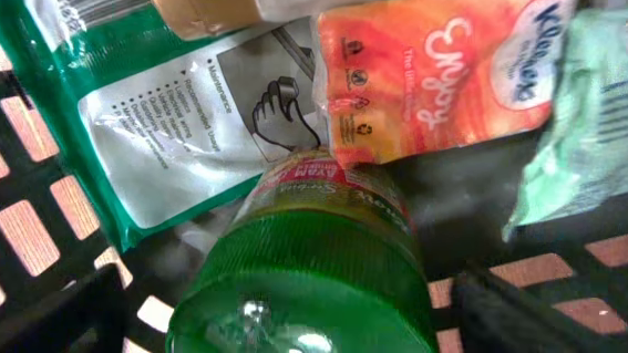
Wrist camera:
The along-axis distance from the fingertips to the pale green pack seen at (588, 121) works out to 2.5 centimeters.
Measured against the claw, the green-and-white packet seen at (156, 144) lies left.
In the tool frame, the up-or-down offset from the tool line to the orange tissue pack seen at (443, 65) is 5.0 centimeters up.
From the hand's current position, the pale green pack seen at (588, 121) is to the right.
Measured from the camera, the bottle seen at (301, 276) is 7.2 centimeters away.
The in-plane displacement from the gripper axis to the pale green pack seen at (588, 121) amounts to 8.6 centimeters to the right and 3.6 centimeters up.
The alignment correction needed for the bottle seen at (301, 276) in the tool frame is 0.3 centimeters to the right and 1.9 centimeters up.
